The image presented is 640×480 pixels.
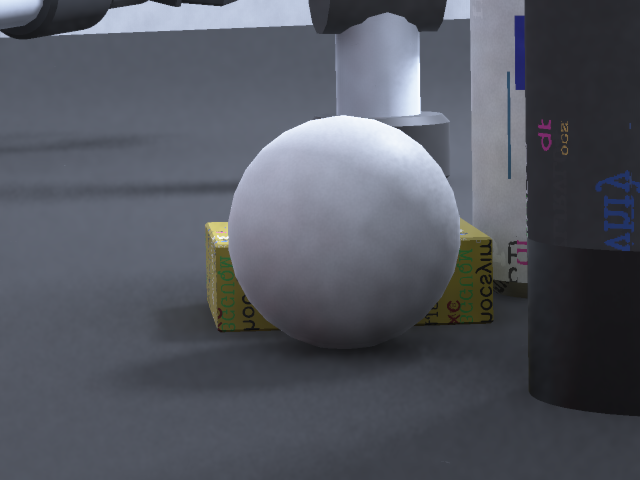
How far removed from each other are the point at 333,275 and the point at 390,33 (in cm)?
56.6

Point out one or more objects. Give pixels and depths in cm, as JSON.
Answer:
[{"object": "ball", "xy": [344, 232], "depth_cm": 66.3}]

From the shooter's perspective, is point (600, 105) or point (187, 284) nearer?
point (600, 105)

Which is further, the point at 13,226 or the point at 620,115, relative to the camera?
the point at 13,226

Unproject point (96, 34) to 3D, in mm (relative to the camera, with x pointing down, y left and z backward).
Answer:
(-390, 424, -4608)

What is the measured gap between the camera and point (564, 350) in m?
0.596

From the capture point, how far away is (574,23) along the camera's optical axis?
584 mm

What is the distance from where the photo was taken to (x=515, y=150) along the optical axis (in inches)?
31.01

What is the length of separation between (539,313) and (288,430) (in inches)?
2.92

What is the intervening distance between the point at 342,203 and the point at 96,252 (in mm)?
307

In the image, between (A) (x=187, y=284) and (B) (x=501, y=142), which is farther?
(A) (x=187, y=284)

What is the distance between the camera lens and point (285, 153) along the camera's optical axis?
0.677 metres

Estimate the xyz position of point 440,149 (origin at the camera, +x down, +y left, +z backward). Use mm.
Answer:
(-46, -61, -1225)

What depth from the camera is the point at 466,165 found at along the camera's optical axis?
4.418 ft

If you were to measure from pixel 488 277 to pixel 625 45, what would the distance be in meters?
0.175

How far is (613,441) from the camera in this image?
0.555 m

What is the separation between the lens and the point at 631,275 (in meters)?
0.582

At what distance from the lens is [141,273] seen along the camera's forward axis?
88.5 centimetres
